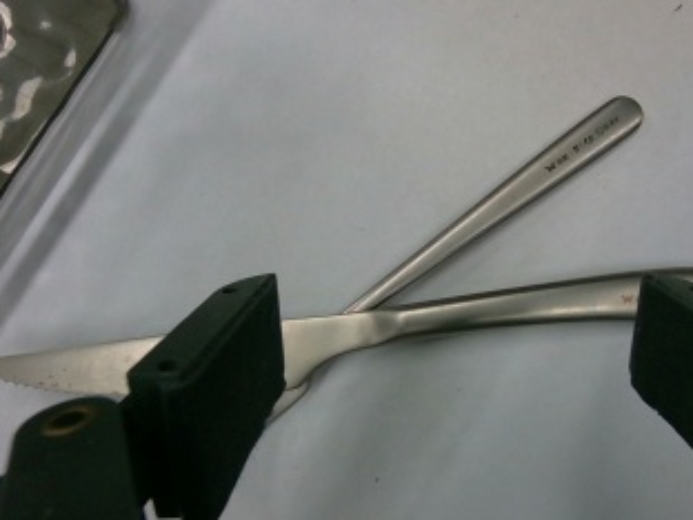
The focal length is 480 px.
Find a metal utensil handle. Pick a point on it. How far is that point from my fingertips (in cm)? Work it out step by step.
Where the fingertips would meet: at (463, 294), depth ≈ 11.2 cm
Metal utensil handle: at (614, 121), depth ≈ 15.5 cm
Forward = object depth - fingertip depth = 15.5 - 11.2 = 4.3 cm
Right of the fingertips ≈ 5.3 cm
Down from the fingertips ≈ -5.4 cm
Distance = √(forward² + right² + down²) = √(4.3² + 5.3² + (-5.4)²) = 8.7 cm
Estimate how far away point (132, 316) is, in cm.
15.4
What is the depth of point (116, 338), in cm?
15.3
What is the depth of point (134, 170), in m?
0.160
